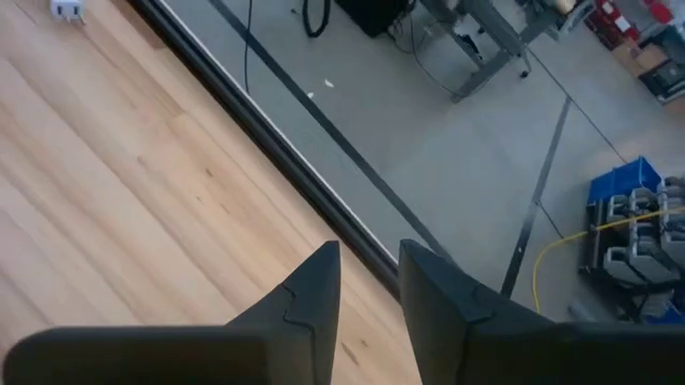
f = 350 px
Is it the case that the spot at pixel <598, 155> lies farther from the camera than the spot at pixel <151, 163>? yes
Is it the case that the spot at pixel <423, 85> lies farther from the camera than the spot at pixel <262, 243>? yes
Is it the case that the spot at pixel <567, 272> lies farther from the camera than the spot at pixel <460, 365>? yes
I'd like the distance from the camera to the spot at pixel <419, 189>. 185 cm
